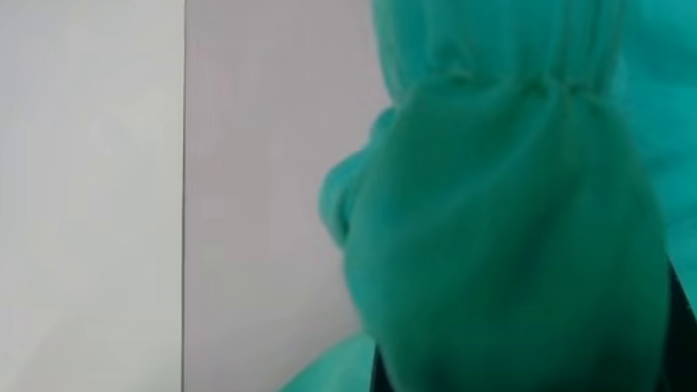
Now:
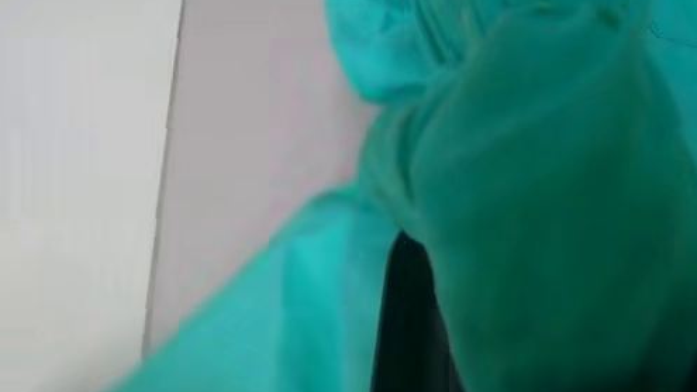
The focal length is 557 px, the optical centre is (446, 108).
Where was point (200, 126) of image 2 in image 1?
[207, 294]
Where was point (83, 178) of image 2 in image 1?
[98, 360]
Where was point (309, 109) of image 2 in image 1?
[308, 266]
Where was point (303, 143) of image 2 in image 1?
[307, 301]
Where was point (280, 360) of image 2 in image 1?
out of view
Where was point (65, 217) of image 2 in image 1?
out of view
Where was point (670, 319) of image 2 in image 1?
on the gripper
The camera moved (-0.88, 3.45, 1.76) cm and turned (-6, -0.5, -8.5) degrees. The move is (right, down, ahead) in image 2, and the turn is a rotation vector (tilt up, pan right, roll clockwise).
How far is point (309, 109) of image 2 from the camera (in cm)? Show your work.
Match in image 1: (308, 266)
Lens distortion: small
Without the rotation = (308, 266) rotated by (6, 0.5, 8.5) degrees = (299, 183)
Disparity in y = 183 − 109 = 74 px
Pixels from centre = 183 − 108 = 75 px
Depth = (focal length × move down − pixels from centre × move ahead) ÷ disparity = (557 × 3.45 − 75 × 1.76) ÷ 74 = (1921.65 − 132) ÷ 74 = 1789.65 ÷ 74 = 24.2 cm
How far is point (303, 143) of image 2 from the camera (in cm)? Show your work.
Match in image 1: (307, 301)
Lens distortion: small
Without the rotation = (307, 301) rotated by (6, 0.5, 8.5) degrees = (294, 216)
Disparity in y = 216 − 143 = 73 px
Pixels from centre = 216 − 108 = 108 px
Depth = (focal length × move down − pixels from centre × move ahead) ÷ disparity = (557 × 3.45 − 108 × 1.76) ÷ 73 = (1921.65 − 190.08) ÷ 73 = 1731.57 ÷ 73 = 23.7 cm
